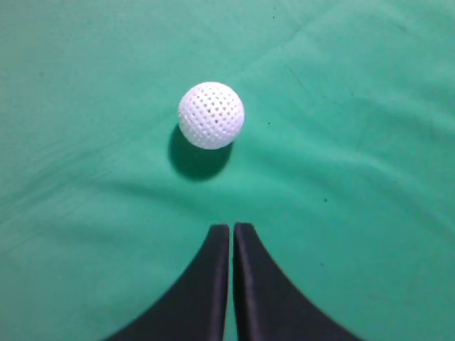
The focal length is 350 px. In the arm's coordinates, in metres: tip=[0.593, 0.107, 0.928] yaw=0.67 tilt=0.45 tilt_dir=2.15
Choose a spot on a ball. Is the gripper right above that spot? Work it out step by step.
Ball: pixel (211, 116)
Spot straight below the gripper: (224, 219)
Error right in the image ~ -0.009 m
Error up in the image ~ 0.062 m
Image right, in the arm's axes = (cos(yaw), sin(yaw)) = (cos(0.67), sin(0.67)) = (0.784, 0.621)
Image up, in the arm's axes = (-sin(yaw), cos(yaw)) = (-0.621, 0.784)
Move = error right * image right + error up * image up = -0.009 * (0.784, 0.621) + 0.062 * (-0.621, 0.784) = (-0.046, 0.043) m
Goal = tip + move = (0.593, 0.107) + (-0.046, 0.043) = (0.547, 0.150) m
Distance to move = sqrt((-0.046)**2 + 0.043**2) = 0.063 m
Lined up (within 0.02 m)? 0.063 >= 0.02, so no
